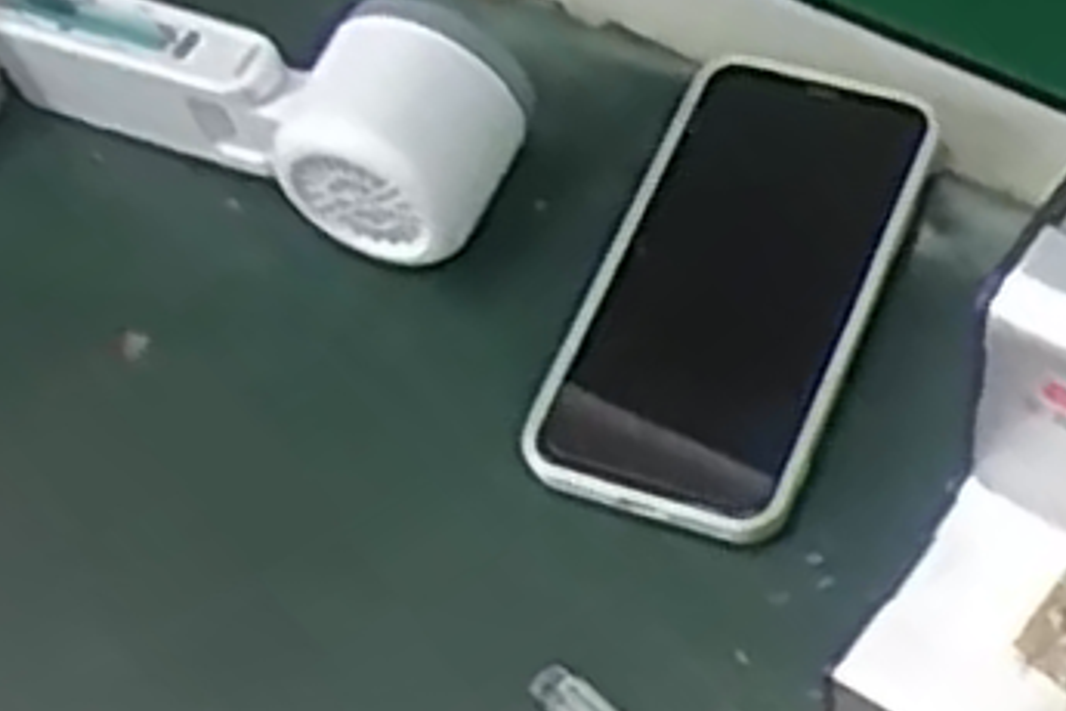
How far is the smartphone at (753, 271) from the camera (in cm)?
54.3
